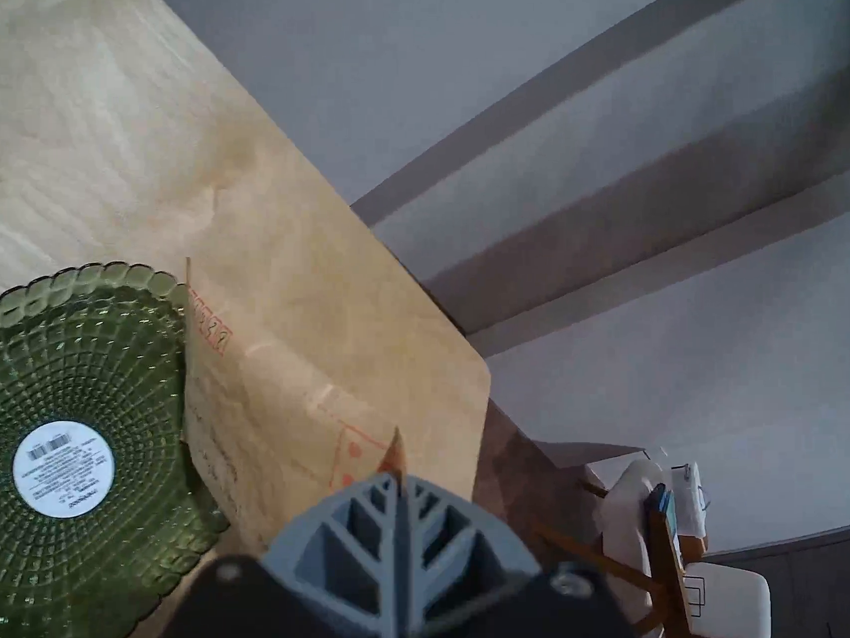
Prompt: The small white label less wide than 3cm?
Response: No

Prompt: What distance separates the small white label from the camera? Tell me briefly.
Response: Roughly 21.1cm from the viewpoint.

